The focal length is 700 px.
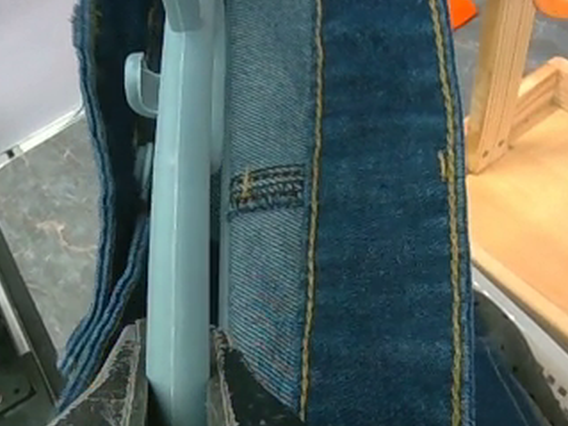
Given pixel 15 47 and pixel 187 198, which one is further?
pixel 15 47

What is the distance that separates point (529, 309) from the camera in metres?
0.59

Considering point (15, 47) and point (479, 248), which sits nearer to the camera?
point (479, 248)

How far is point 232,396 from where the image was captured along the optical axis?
0.10 meters

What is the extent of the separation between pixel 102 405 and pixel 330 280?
0.10 m

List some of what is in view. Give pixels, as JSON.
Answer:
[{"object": "pale blue hanger", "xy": [198, 86]}]

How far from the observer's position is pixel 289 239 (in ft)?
0.62

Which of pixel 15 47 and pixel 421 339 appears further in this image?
pixel 15 47

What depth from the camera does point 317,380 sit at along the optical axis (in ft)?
0.58

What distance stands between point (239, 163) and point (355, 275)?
48 mm

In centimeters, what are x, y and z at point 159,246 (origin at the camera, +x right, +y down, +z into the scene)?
(-2.1, 0.6, 11.6)

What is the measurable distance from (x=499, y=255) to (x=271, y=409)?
0.61 metres

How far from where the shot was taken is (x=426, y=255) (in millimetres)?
181

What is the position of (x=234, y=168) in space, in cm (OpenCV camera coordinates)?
(-1.5, -1.3, 20.4)

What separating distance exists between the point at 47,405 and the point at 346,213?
544 millimetres

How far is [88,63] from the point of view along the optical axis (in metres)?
0.21

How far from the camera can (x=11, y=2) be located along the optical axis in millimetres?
817

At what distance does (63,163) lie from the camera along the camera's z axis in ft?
2.76
